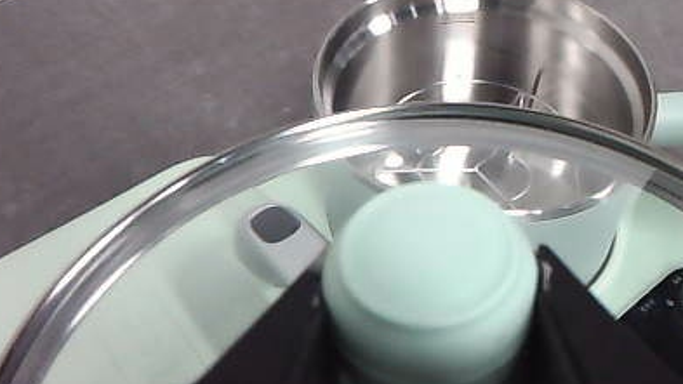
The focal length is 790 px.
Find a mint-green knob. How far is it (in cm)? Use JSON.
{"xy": [431, 271], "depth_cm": 10.8}
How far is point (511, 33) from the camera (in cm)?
42.0
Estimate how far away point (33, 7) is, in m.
0.613
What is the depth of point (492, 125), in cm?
19.0
